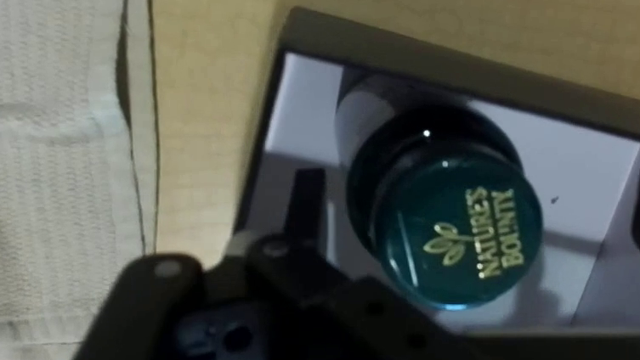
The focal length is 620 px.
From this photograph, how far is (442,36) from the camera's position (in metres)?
0.235

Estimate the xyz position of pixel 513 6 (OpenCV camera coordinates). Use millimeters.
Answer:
(75, -67, 232)

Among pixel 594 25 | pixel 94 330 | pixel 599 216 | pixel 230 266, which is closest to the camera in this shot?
pixel 94 330

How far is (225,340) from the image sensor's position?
0.387ft

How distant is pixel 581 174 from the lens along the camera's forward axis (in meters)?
0.250

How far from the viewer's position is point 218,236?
260mm

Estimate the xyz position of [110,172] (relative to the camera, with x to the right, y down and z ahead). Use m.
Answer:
(-0.079, -0.003, 0.245)

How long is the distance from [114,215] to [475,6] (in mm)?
162

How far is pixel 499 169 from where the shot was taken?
0.139 m

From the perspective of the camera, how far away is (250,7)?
0.756 feet

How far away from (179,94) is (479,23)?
0.388ft

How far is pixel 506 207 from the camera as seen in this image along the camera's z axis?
0.141 meters

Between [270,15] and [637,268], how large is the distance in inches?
6.76

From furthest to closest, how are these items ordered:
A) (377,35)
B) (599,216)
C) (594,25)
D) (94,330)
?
(599,216) → (594,25) → (377,35) → (94,330)

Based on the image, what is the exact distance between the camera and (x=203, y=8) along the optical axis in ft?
0.756

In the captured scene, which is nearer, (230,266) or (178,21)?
(230,266)

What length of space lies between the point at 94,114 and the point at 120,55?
0.076ft

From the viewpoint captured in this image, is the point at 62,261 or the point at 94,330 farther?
the point at 62,261

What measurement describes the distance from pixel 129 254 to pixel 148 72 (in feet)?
0.241

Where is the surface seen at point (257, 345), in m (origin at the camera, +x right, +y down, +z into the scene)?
(-0.012, 0.031, 0.121)

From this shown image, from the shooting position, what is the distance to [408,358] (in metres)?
0.084

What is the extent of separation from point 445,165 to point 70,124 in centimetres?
15.4

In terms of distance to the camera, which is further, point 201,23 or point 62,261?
point 62,261
